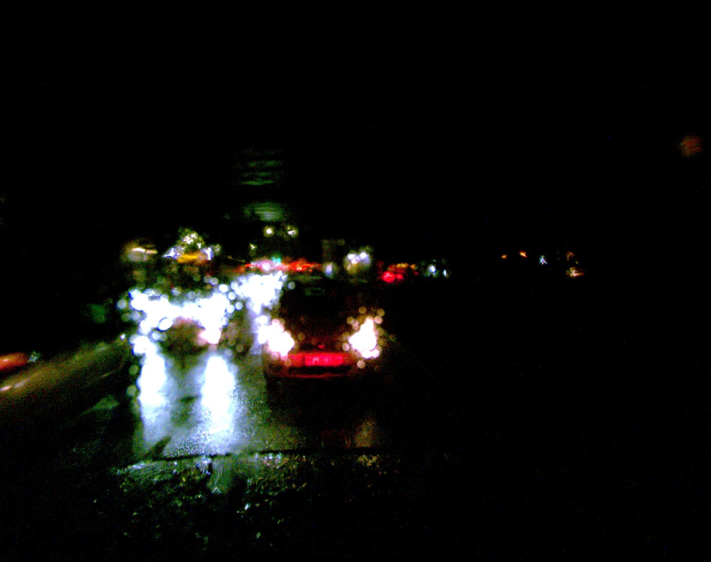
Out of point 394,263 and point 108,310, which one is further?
point 394,263

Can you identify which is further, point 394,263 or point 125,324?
point 394,263

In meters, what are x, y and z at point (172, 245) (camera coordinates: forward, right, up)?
(71.73, -40.60, 7.83)

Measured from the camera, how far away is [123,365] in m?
3.89

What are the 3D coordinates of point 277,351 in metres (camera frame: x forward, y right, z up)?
(4.60, -1.08, -0.96)

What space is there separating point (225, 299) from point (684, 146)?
886 cm

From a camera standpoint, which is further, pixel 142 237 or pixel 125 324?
pixel 142 237

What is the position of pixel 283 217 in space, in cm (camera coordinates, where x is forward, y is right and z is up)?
(2088, -452, 399)

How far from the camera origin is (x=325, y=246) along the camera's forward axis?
41642mm

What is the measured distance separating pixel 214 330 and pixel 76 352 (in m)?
5.02

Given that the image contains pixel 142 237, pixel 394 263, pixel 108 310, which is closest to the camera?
pixel 108 310

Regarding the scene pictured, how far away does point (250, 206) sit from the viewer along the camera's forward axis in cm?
1713

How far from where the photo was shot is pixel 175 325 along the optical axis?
7701 millimetres

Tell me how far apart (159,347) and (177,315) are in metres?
0.83

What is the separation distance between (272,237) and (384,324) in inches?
2821

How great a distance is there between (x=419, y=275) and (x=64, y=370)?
53.8m

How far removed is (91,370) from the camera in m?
3.32

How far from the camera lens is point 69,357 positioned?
123 inches

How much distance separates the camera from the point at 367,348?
4926 mm

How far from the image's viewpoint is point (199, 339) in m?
7.85

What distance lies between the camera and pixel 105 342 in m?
3.77

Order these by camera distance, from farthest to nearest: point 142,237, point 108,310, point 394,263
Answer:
point 394,263 > point 142,237 > point 108,310

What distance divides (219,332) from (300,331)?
4.36 metres
